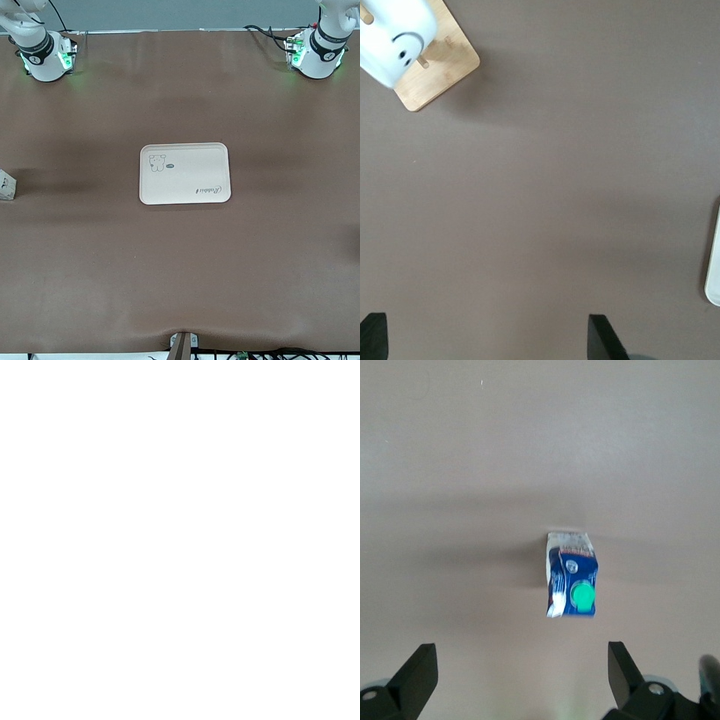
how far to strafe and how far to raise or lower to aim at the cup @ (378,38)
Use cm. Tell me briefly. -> 11.8 cm to the left and 20.9 cm up, roughly.
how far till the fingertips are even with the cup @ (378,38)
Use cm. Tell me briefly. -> About 18.5 cm.
